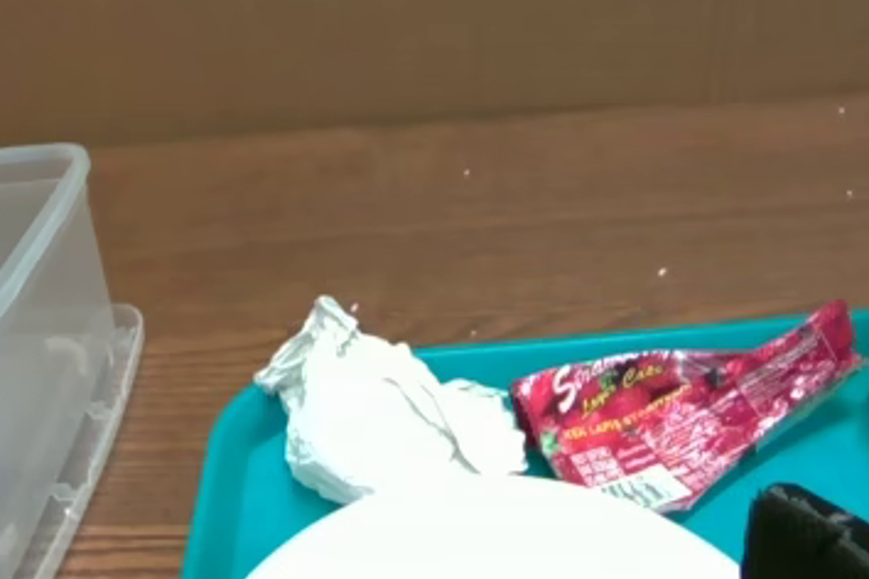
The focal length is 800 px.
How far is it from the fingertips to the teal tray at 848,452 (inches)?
11.0 in
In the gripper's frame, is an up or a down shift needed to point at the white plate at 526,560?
Down
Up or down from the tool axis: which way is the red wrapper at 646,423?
Down
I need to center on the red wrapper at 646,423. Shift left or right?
Right
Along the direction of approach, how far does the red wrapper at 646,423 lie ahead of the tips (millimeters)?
170 mm
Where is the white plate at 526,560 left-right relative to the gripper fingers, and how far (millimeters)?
Right by 51 mm
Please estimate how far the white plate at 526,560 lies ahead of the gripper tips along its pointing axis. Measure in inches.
4.5 in
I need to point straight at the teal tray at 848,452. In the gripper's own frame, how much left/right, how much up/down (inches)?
Right by 7.2 in, then down by 5.3 in
